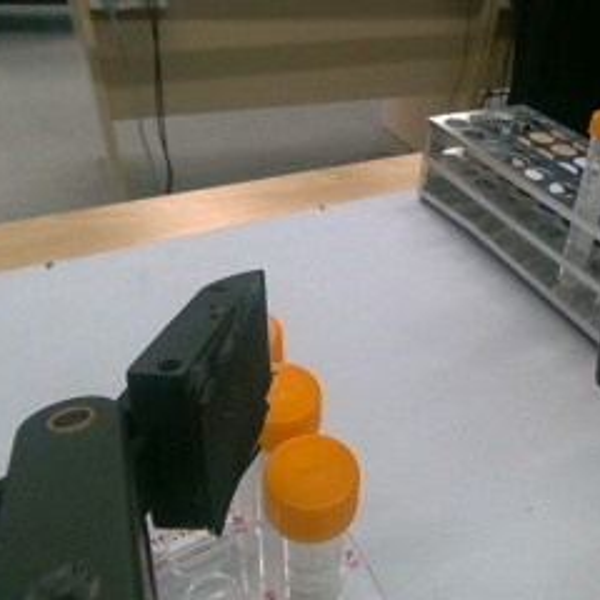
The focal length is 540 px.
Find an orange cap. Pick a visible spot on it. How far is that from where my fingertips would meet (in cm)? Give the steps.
Where the fingertips would meet: pixel (428, 310), depth ≈ 11.2 cm
Orange cap: pixel (311, 478), depth ≈ 11.5 cm
Ahead = object depth - fingertip depth = 11.5 - 11.2 = 0.3 cm
Right of the fingertips ≈ -2.4 cm
Down from the fingertips ≈ 3.6 cm
Total distance = √(ahead² + right² + down²) = √(0.3² + (-2.4)² + 3.6²) = 4.3 cm
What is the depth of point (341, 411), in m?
0.282
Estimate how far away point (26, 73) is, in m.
2.629
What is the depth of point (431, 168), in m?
0.445
